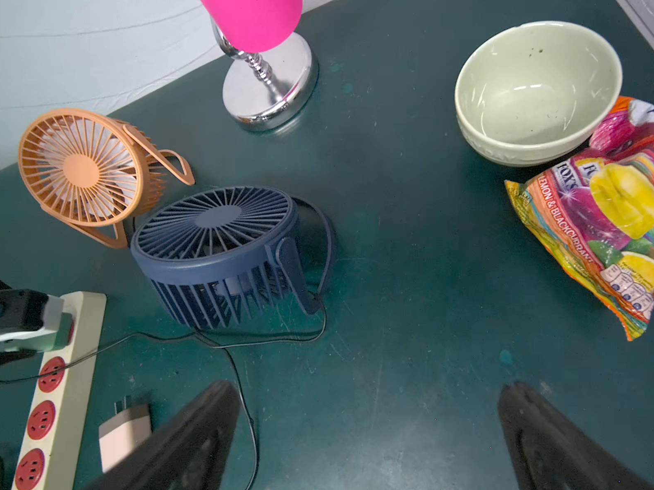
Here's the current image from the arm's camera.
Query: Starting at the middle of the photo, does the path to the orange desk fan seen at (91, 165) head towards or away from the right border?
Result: Away from.
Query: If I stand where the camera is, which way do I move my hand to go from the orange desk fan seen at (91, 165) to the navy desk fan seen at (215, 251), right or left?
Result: Right.
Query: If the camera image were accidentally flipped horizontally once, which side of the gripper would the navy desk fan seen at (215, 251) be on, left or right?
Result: Right.
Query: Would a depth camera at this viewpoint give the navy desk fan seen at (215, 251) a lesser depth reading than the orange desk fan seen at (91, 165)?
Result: Yes.
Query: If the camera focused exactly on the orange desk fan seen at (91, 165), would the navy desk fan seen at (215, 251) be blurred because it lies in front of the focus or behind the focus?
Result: In front of the focus.
